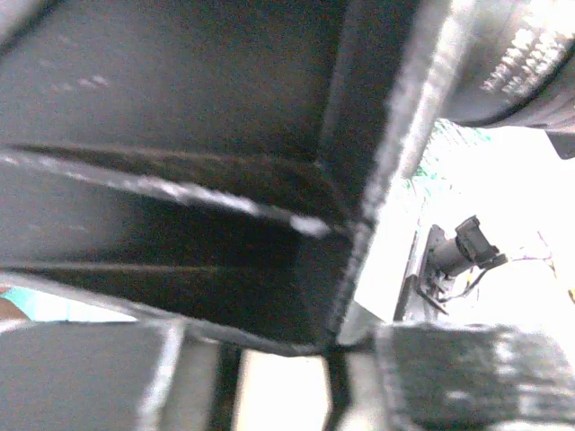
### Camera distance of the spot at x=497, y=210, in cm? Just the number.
85.6

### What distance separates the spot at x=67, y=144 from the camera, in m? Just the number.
0.047

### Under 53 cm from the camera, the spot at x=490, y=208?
no

